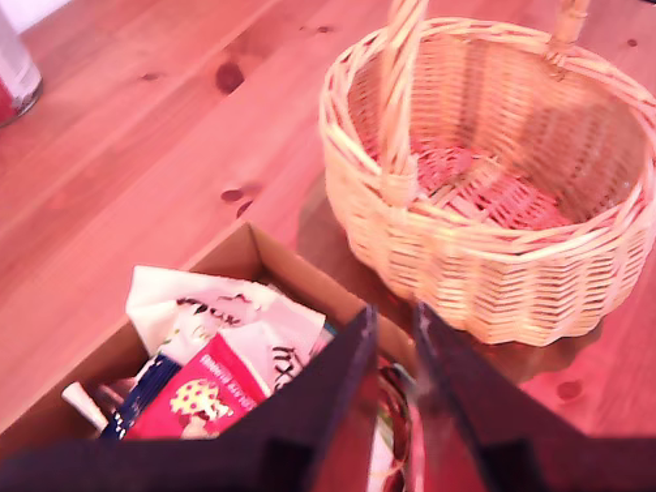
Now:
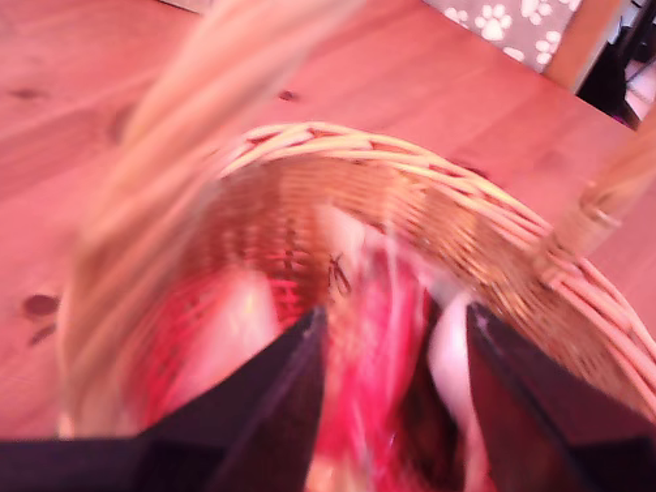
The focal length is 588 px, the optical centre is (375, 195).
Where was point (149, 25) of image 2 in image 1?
[205, 7]
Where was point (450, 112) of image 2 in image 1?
[444, 8]
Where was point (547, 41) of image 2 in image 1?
out of view
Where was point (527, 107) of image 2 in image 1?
out of view
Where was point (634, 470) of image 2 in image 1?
on the gripper
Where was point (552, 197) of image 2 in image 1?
hidden
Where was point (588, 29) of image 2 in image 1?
out of view
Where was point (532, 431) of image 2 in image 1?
on the gripper
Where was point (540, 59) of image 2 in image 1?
out of view
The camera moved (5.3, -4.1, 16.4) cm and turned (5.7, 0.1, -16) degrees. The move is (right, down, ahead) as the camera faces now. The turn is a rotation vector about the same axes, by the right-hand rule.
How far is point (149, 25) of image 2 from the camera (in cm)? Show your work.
Match in image 1: (205, 7)
Lens distortion: small
Corrected for the turn = (205, 7) rotated by (-5.7, -0.1, 16) degrees = (258, 31)
Parallax in x = 258 − 149 = 109 px
Pixels from centre = 258 − 375 = -117 px
Depth = (focal length × move right − pixels from centre × move ahead) ÷ parallax = (588 × 5.3 − (-117) × 16.4) ÷ 109 = (3116.4 − (-1918.8)) ÷ 109 = 5035.2 ÷ 109 = 46.2 cm
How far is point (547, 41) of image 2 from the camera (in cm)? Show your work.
Match in image 1: out of view, so can't triangulate
Depth by eye ≈ 50.2 cm
